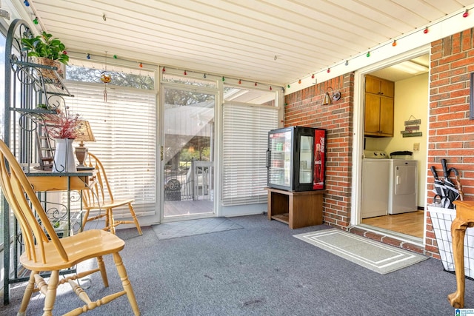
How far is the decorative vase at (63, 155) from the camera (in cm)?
171.2
